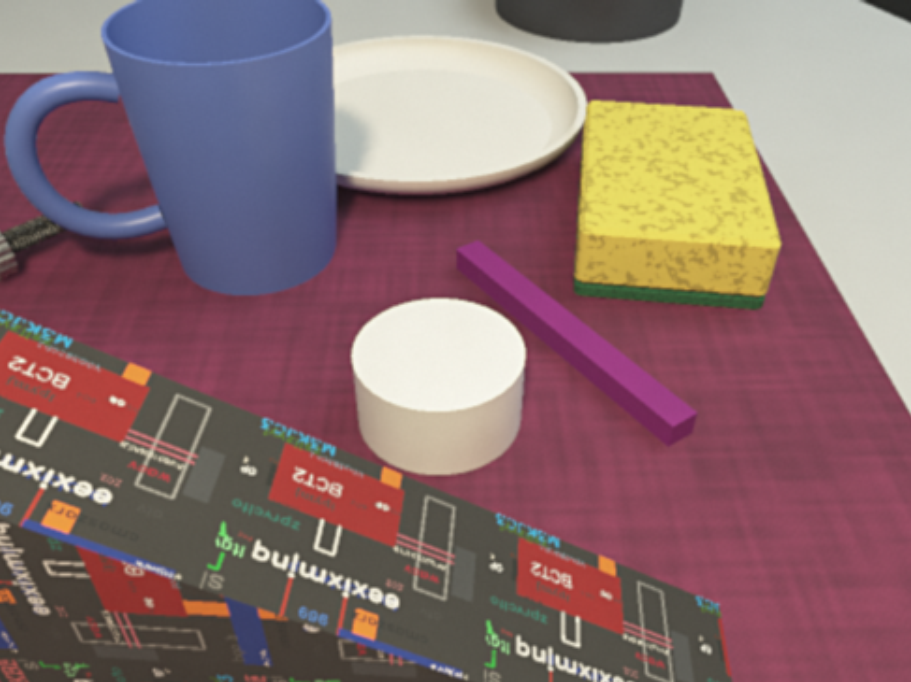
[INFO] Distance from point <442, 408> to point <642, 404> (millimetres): 71 millimeters
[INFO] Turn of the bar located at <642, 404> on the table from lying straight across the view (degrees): 56°
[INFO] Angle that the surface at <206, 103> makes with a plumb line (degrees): 3°
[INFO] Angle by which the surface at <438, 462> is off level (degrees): 90°
